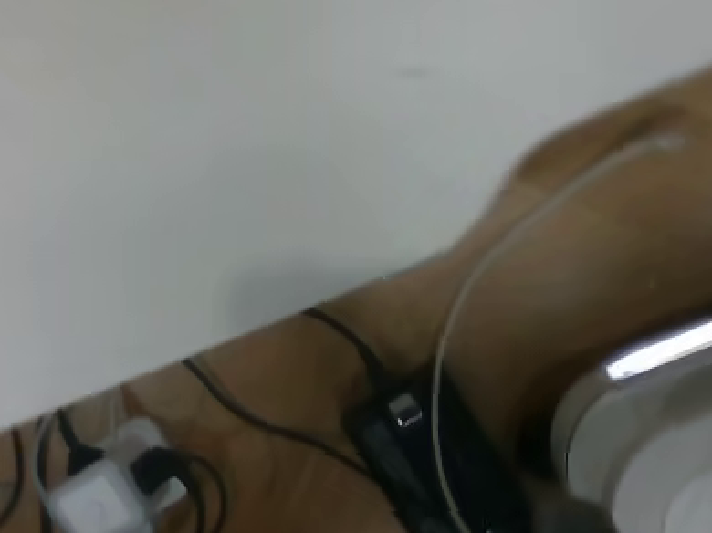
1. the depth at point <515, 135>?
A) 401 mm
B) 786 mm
A)
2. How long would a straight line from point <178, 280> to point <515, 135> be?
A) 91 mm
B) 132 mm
B)
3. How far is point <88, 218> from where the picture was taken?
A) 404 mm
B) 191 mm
A)
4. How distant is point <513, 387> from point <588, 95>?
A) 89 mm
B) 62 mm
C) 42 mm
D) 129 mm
D)
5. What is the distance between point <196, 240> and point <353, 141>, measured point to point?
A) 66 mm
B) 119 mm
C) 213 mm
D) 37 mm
A)
